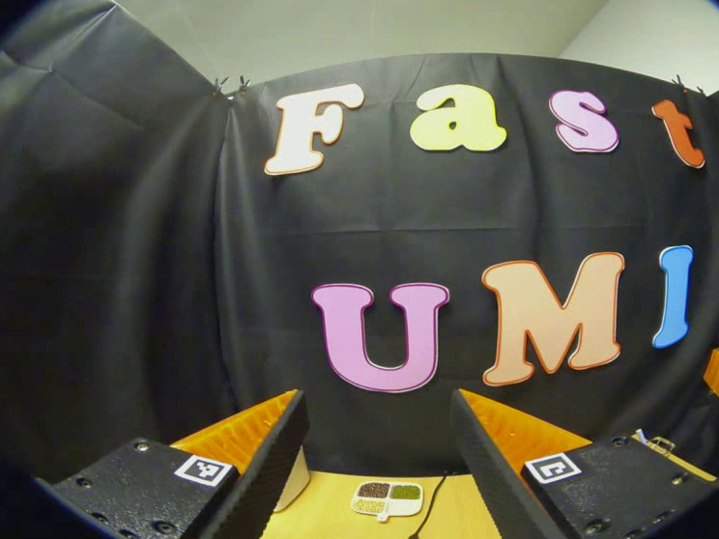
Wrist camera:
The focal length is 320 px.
- How far into the scene is pixel (138, 336), counting from the camera?
(a) 30.7 cm
(b) 49.2 cm
(c) 19.1 cm
- (b)
- Let me know the depth of pixel (493, 82).
(a) 99.6 cm
(b) 159.3 cm
(c) 39.0 cm
(d) 62.3 cm
- (d)
- Is pixel (535, 161) less than 50 cm away from where the picture was taken?
(a) Yes
(b) No
- (b)
- Give me the range from the camera to pixel (293, 58).
(a) 187.4 cm
(b) 286.2 cm
(c) 122.8 cm
- (c)
